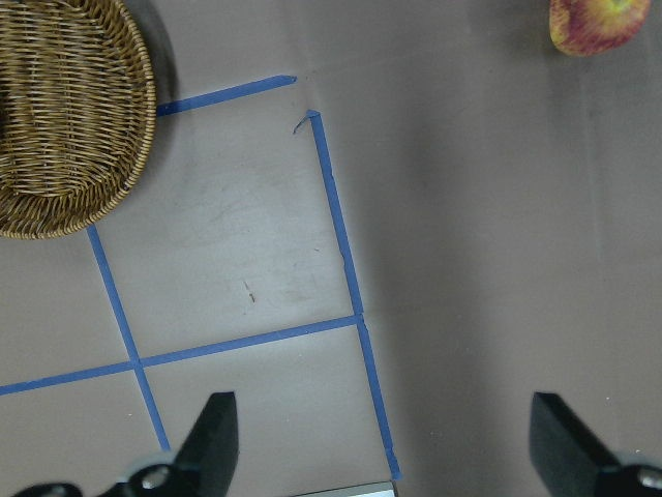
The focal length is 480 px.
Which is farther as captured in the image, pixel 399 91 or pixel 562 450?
pixel 399 91

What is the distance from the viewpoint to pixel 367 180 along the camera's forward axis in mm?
450

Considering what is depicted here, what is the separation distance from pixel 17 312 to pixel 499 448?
0.524 meters

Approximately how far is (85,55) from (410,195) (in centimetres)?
31.4

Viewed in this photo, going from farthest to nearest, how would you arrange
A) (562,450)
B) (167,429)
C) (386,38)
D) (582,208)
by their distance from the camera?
(167,429) → (582,208) → (386,38) → (562,450)

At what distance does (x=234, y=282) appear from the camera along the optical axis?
478 mm

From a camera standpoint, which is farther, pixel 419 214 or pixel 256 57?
pixel 419 214

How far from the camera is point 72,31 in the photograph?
416 mm

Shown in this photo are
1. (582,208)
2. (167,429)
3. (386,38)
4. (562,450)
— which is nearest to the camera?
(562,450)

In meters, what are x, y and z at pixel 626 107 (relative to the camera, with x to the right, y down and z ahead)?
(0.255, -0.125, 0.428)

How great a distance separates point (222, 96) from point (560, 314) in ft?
1.256

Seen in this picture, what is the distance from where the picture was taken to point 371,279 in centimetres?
47.3

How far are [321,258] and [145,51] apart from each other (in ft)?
0.765

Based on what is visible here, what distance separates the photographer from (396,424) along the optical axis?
1.681 feet

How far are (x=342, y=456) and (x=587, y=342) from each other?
28.1cm

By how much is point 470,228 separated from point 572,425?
356 millimetres

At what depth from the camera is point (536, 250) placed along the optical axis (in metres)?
0.462

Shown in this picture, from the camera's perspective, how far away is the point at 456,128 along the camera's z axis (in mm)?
436

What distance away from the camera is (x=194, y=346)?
497 mm

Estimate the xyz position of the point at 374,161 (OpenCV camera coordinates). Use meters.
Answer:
(0.032, -0.080, 0.445)

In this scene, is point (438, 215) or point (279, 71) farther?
point (438, 215)

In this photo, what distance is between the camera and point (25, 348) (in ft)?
1.648

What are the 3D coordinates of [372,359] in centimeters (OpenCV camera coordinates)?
(3.4, 11.5, 49.5)
